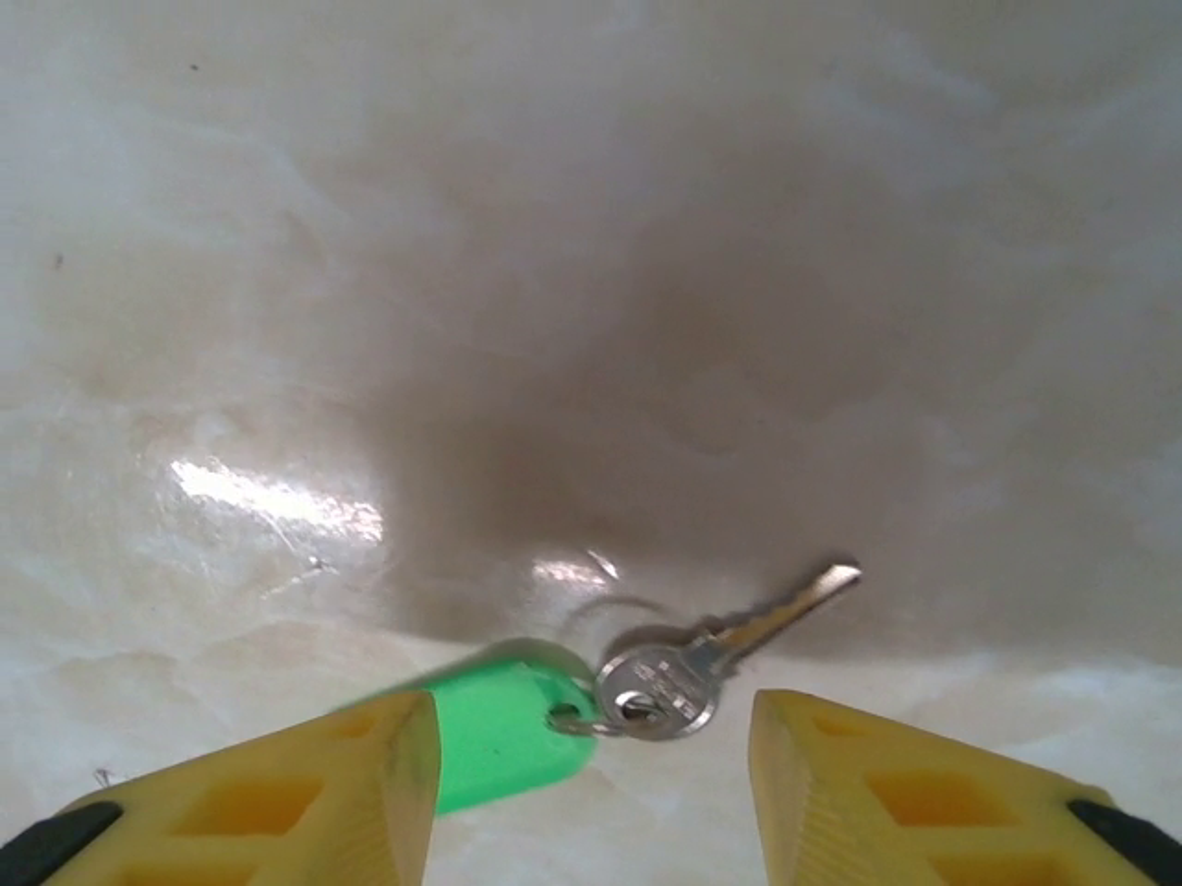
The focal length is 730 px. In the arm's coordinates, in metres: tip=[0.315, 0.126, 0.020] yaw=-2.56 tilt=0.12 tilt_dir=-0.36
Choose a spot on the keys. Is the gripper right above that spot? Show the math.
Keys: pixel (651, 687)
Where the gripper would land: (601, 664)
Error right in the picture ≈ 0.008 m
Error up in the picture ≈ -0.005 m
Picture right, in the arm's axes = (cos(yaw), sin(yaw)) = (cos(-2.56), sin(-2.56)) = (-0.836, -0.549)
Picture up, in the arm's axes = (-sin(yaw), cos(yaw)) = (0.549, -0.836)
Move = error right × picture right + error up × picture up = 0.008 × (-0.836, -0.549) + (-0.005) × (0.549, -0.836) = (-0.009, 0.000) m
Goal = tip + move = (0.315, 0.126) + (-0.009, 0.000) = (0.306, 0.126) m
Distance to move = √((-0.009)² + 0.000²) = 0.009 m
Lined up (within 0.02 m)? 0.009 < 0.02, so yes
